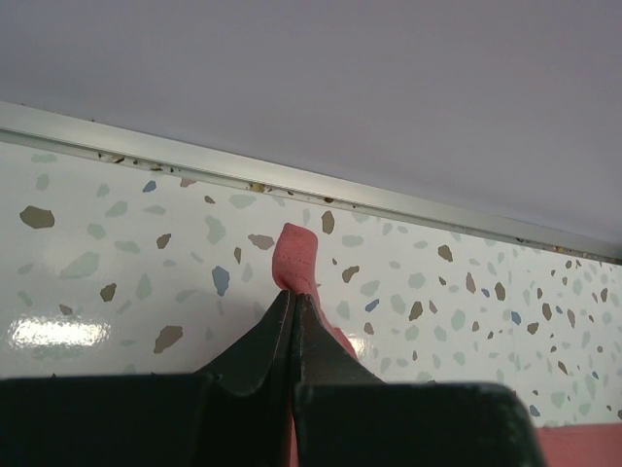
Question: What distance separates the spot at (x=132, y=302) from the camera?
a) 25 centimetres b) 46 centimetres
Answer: a)

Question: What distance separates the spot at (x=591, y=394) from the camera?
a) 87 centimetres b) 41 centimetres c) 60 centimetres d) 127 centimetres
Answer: b)

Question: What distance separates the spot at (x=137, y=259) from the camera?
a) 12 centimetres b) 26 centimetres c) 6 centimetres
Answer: b)

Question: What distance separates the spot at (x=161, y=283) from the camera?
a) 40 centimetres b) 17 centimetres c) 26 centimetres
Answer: c)

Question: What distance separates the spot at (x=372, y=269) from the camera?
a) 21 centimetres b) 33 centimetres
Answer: b)

